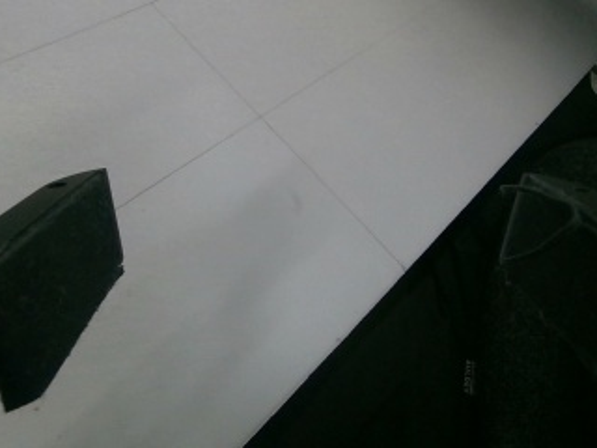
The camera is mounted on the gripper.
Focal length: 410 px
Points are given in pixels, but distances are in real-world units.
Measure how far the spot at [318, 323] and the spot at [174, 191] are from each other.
0.087 m.
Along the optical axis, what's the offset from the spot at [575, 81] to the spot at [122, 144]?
-0.114 m.
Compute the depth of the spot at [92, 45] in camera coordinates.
0.199 m.
